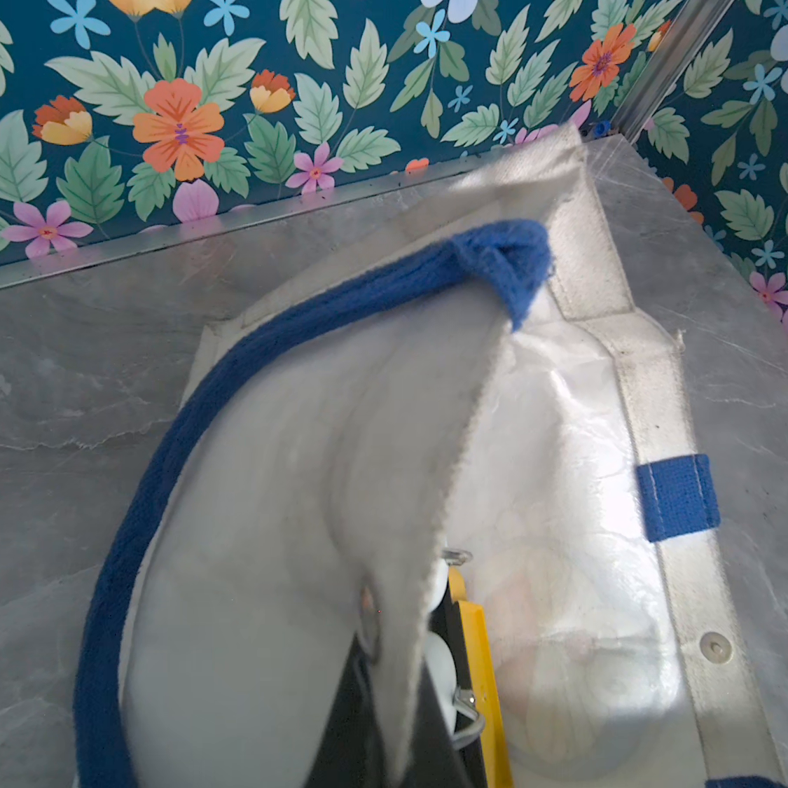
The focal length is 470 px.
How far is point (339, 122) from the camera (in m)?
0.463
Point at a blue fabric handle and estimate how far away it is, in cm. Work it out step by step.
Location: (680, 508)
Edge pixels: (641, 504), (713, 490)
Apparent size = sqrt((713 - 641)^2 + (504 - 490)^2) = 73 px
Physical size: about 3.8 cm
Depth = focal length * physical size / apparent size = 470 * 3.8 / 73 = 24.5 cm
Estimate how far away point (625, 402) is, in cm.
25.3
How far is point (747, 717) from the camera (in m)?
0.224
